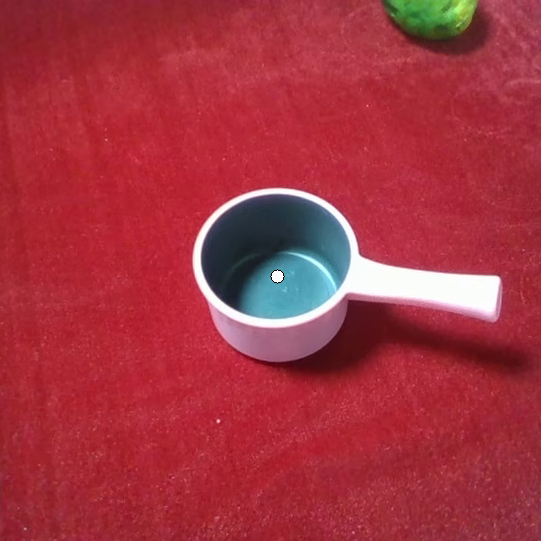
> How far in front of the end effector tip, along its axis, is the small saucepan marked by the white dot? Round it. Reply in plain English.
About 25 cm along the axis.
